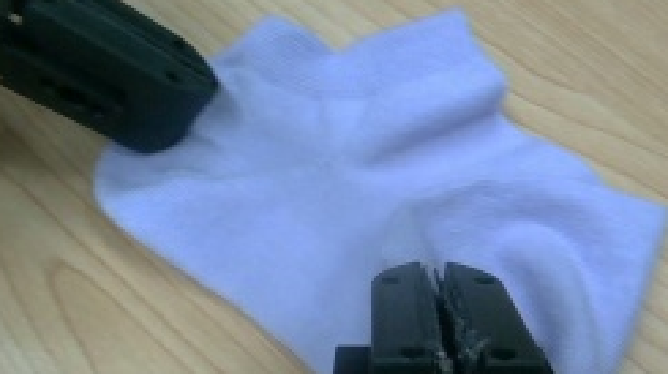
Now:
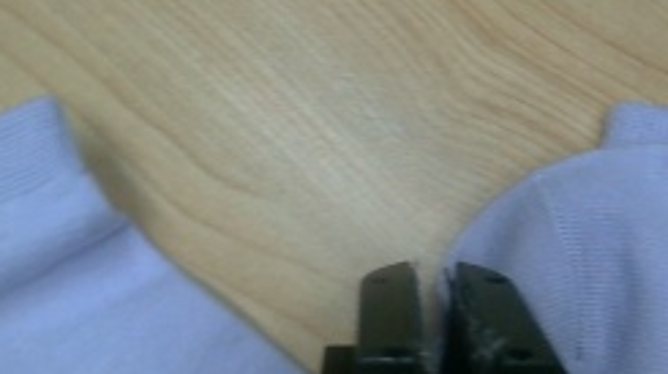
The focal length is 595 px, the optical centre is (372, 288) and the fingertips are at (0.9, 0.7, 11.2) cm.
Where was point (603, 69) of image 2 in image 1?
out of view
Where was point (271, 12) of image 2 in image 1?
out of view
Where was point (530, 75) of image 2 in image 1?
out of view
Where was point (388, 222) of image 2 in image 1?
out of view
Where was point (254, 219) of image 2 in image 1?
[574, 104]
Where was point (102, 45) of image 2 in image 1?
out of view
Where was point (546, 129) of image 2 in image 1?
out of view
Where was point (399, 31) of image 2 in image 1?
out of view
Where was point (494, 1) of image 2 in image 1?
out of view
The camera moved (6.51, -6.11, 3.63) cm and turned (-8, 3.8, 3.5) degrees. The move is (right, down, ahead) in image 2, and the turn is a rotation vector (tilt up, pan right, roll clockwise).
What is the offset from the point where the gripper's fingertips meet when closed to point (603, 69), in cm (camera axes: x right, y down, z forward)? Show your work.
Match in image 1: out of view, so can't triangulate
Depth ≈ 13.4 cm
Right of the camera = (x - centre x) × depth / focal length = (603 - 372) × 13.4 / 595 = 5.2 cm
Down from the camera = (y - centre y) × depth / focal length = (69 - 288) × 13.4 / 595 = -4.9 cm
From the fingertips = (right, down, depth) - fingertips = (5.2, -4.9, 13.4) - (0.9, 0.7, 11.2) = (4.3, -5.6, 2.2) cm
Between the fingers? no
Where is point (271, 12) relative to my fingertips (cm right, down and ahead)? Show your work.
Match in image 1: out of view, so can't triangulate
Depth ≈ 13.7 cm
Right of the camera = (x - centre x) × depth / focal length = (271 - 372) × 13.7 / 595 = -2.3 cm
Down from the camera = (y - centre y) × depth / focal length = (12 - 288) × 13.7 / 595 = -6.4 cm
From the fingertips = (right, down, depth) - fingertips = (-2.3, -6.4, 13.7) - (0.9, 0.7, 11.2) = (-3.2, -7.1, 2.5) cm
Between the fingers? no
